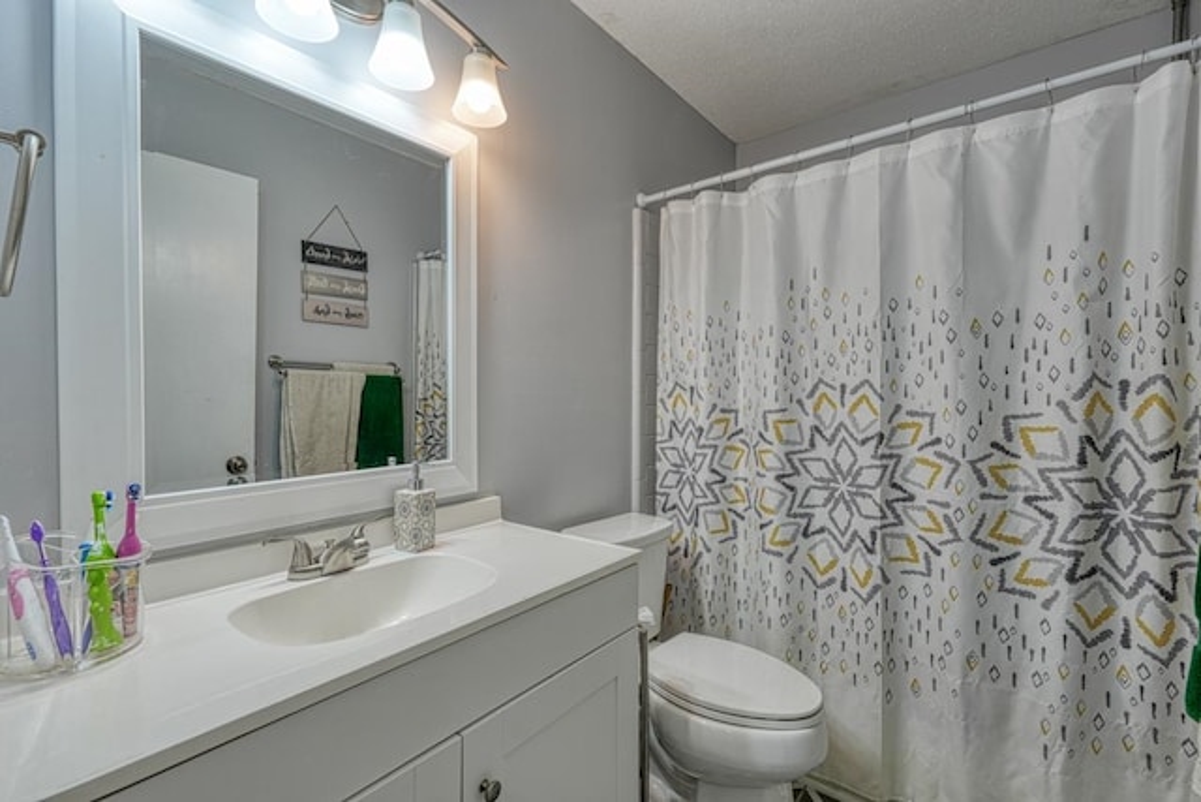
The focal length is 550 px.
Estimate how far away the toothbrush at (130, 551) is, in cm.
74.0
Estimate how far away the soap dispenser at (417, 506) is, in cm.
116.5
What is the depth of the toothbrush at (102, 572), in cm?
70.5
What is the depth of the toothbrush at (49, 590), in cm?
66.6
